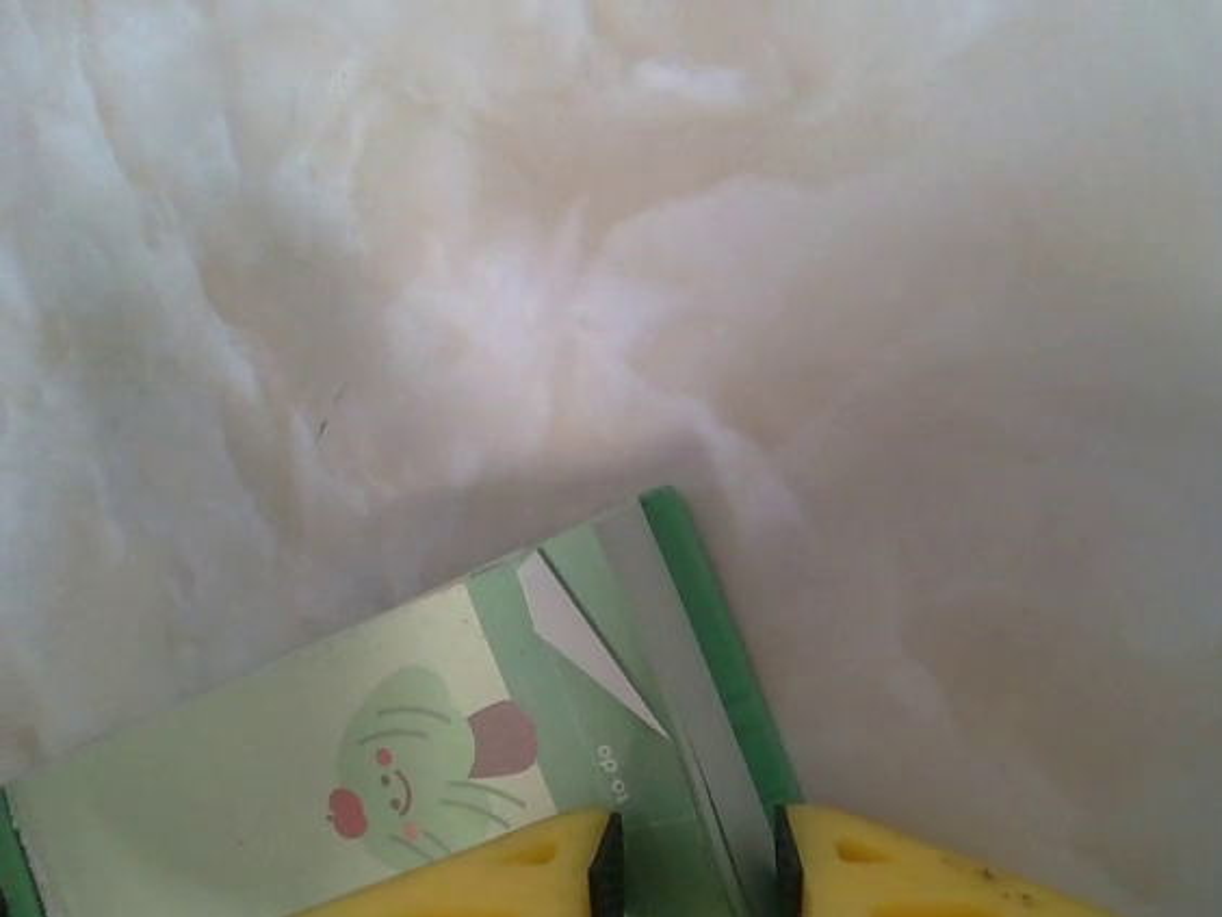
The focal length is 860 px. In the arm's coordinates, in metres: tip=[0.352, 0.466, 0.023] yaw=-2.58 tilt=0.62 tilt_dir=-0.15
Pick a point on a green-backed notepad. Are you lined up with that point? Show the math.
Green-backed notepad: pixel (570, 677)
Spot straight below the gripper: (699, 851)
Gap right in the picture ≈ -0.014 m
Gap up in the picture ≈ 0.018 m
Picture right, in the arm's axes = (cos(yaw), sin(yaw)) = (cos(-2.58), sin(-2.58)) = (-0.846, -0.533)
Picture up, in the arm's axes = (-sin(yaw), cos(yaw)) = (0.533, -0.846)
Move = gap right × picture right + gap up × picture up = -0.014 × (-0.846, -0.533) + 0.018 × (0.533, -0.846) = (0.021, -0.008) m
New position = tip + move = (0.352, 0.466) + (0.021, -0.008) = (0.373, 0.458) m
Length of the move = √(0.021² + (-0.008)²) = 0.022 m
Lined up (within 0.02 m)? 0.022 ≥ 0.02, so no
